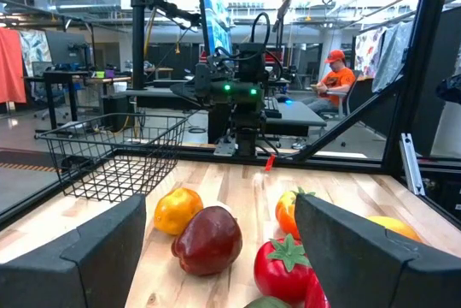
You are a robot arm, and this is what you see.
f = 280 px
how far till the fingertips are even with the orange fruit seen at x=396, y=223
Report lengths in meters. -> 0.216 m
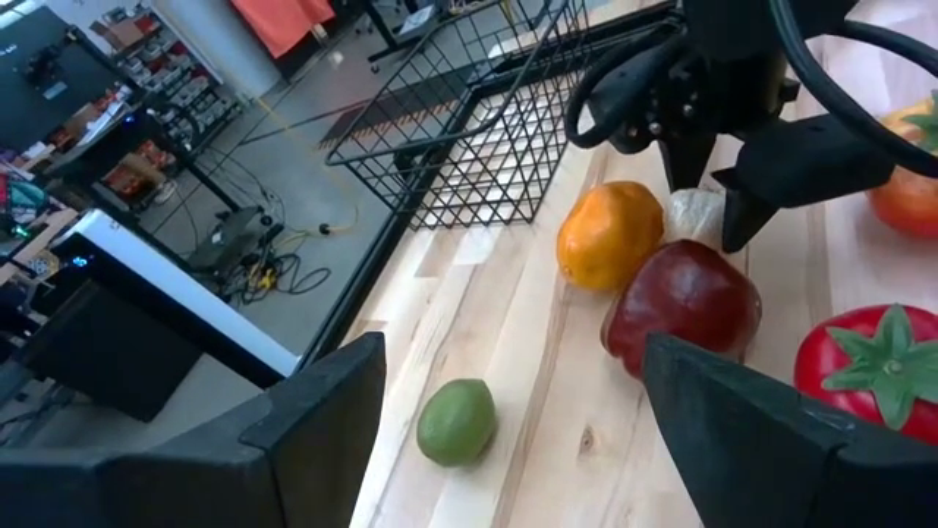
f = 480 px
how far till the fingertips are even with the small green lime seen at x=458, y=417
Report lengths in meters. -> 0.156 m
